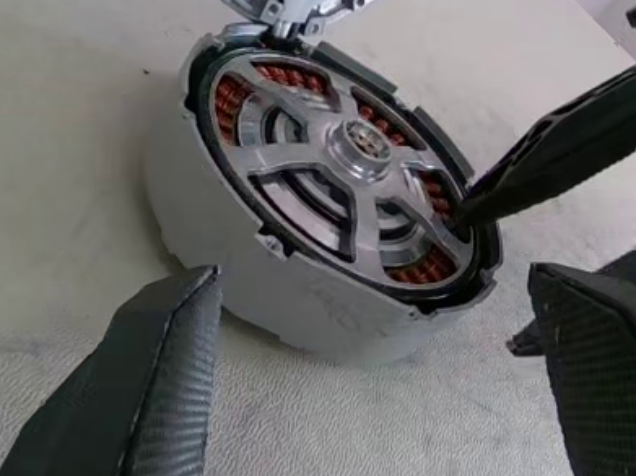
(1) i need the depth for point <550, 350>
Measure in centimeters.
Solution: 10.7
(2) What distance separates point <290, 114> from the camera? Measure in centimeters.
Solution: 16.3
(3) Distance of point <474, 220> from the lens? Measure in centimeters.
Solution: 17.1
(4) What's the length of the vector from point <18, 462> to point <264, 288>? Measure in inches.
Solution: 3.0
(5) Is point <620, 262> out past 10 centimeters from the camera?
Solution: Yes.
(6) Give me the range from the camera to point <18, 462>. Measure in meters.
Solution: 0.064
